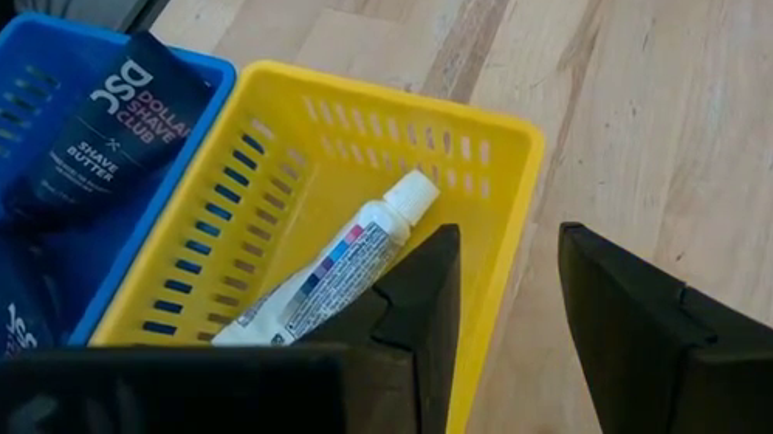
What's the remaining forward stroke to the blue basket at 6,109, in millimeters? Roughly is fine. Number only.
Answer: 104
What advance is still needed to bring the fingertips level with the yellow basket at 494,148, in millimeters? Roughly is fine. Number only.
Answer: 68
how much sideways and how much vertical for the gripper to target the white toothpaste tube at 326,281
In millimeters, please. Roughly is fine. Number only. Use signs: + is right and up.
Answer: -59, -50
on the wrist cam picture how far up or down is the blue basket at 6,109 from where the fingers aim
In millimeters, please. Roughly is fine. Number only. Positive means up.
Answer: 2
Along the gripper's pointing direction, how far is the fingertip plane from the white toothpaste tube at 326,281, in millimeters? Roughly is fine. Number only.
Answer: 60
